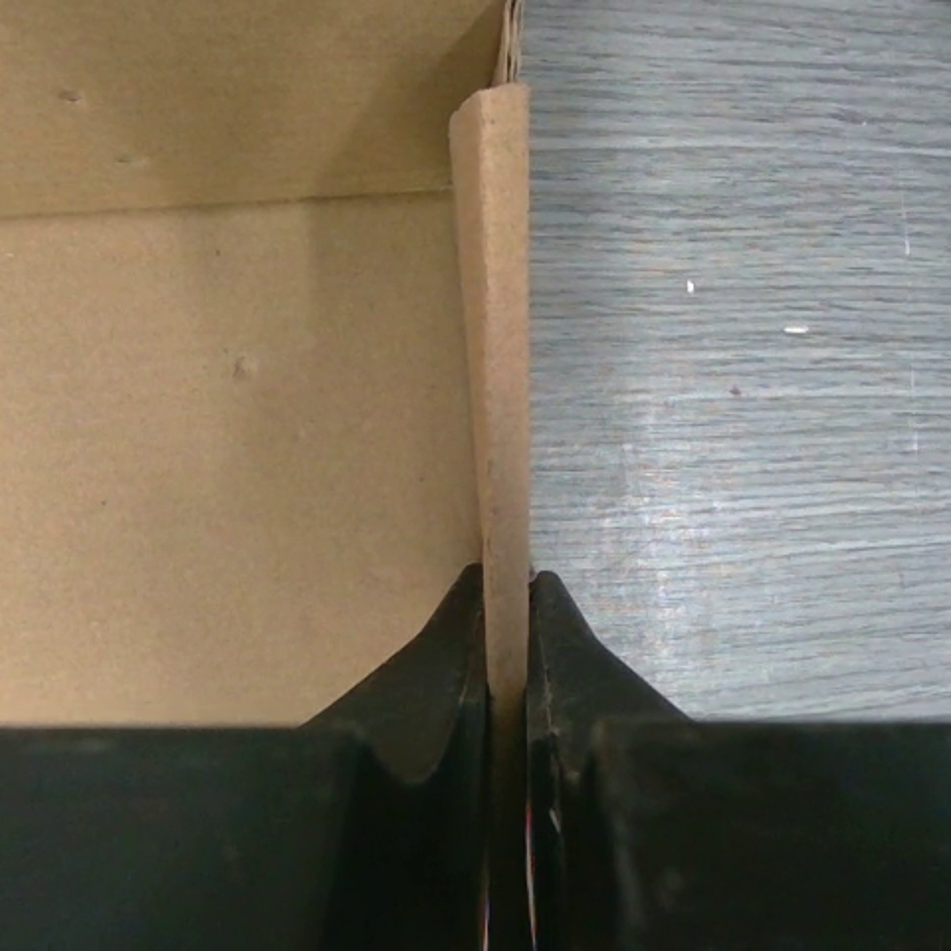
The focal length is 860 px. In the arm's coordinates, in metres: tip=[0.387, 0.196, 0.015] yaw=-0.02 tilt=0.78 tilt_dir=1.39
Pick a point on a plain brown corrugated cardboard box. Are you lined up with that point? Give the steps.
Plain brown corrugated cardboard box: at (100, 266)
Spot straight below the gripper: (503, 583)
Offset right in the image ≈ -0.064 m
Offset up in the image ≈ 0.055 m
Image right, in the arm's axes = (cos(yaw), sin(yaw)) = (cos(-0.02), sin(-0.02)) = (1.000, -0.020)
Image up, in the arm's axes = (-sin(yaw), cos(yaw)) = (0.020, 1.000)
Move = offset right × image right + offset up × image up = -0.064 × (1.000, -0.020) + 0.055 × (0.020, 1.000) = (-0.063, 0.056) m
New position = tip + move = (0.387, 0.196) + (-0.063, 0.056) = (0.324, 0.252) m
Distance to move = √((-0.063)² + 0.056²) = 0.084 m
Lined up (within 0.02 m)? 0.084 ≥ 0.02, so no
